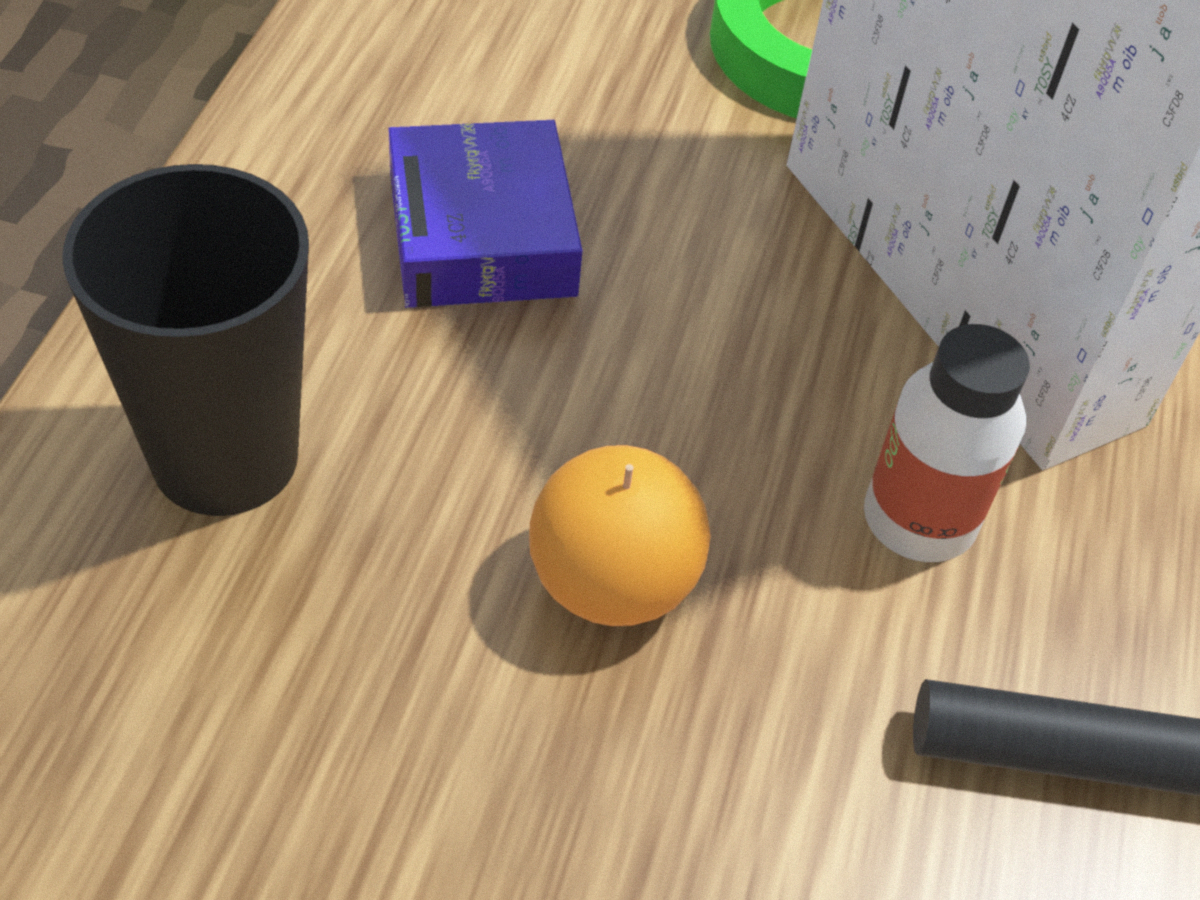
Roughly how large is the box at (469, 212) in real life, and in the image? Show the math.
Real size ≈ 7.0 cm
Opposite edges: (395, 217), (572, 206)
Apparent size = √((572 − 395)² + (217 − 206)²) = 177 px
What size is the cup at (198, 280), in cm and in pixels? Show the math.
Real size ≈ 12.0 cm
Opposite edges: (150, 170), (287, 483)
Apparent size = √((287 − 150)² + (483 − 170)²) = 342 px
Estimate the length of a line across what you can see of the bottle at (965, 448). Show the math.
Real size ≈ 4.2 cm
Opposite edges: (893, 417), (1008, 467)
Apparent size = √((1008 − 893)² + (467 − 417)²) = 125 px
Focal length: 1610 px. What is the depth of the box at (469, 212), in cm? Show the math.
Depth = focal length × real size ÷ apparent size = 1610 × 7.0 ÷ 177 = 63.7 cm
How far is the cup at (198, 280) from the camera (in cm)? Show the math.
Depth = focal length × real size ÷ apparent size = 1610 × 12.0 ÷ 342 = 56.5 cm
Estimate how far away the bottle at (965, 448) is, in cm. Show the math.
Depth = focal length × real size ÷ apparent size = 1610 × 4.2 ÷ 125 = 54.1 cm
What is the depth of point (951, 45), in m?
0.573
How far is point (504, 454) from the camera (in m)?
0.598
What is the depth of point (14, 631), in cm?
53.7
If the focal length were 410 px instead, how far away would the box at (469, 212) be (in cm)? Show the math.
Depth = focal length × real size ÷ apparent size = 410 × 7.0 ÷ 177 = 16.2 cm
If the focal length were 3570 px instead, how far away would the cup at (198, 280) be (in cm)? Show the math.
Depth = focal length × real size ÷ apparent size = 3570 × 12.0 ÷ 342 = 125.3 cm
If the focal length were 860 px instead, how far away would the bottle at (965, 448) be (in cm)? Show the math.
Depth = focal length × real size ÷ apparent size = 860 × 4.2 ÷ 125 = 28.9 cm
